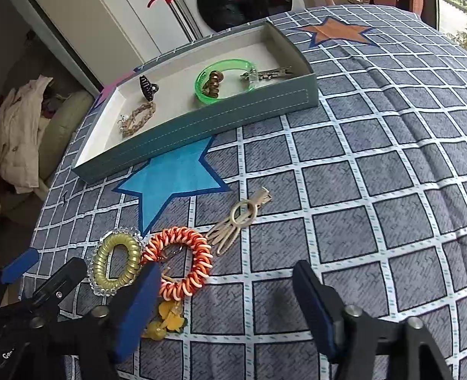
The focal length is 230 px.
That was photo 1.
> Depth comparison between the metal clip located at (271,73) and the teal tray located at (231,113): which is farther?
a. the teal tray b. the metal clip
b
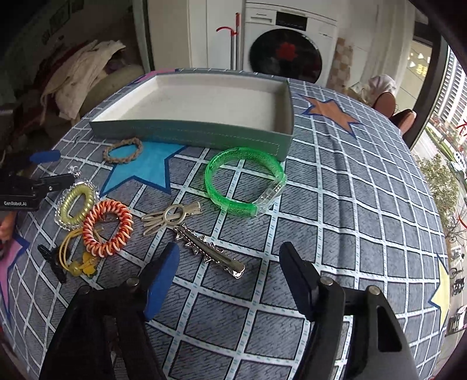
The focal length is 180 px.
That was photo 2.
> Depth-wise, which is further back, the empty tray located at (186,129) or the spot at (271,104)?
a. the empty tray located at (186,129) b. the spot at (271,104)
b
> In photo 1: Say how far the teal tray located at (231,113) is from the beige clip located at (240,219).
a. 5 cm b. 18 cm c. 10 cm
c
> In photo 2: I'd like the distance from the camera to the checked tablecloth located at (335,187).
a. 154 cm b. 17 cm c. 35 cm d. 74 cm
b
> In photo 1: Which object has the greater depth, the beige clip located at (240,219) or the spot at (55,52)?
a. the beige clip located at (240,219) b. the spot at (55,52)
b
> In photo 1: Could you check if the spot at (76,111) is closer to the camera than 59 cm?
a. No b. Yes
a
